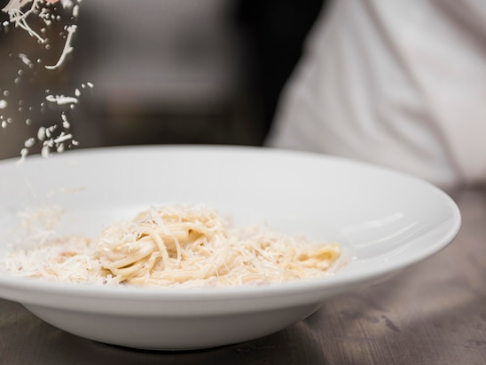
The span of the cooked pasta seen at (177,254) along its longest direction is 17.0 centimeters.
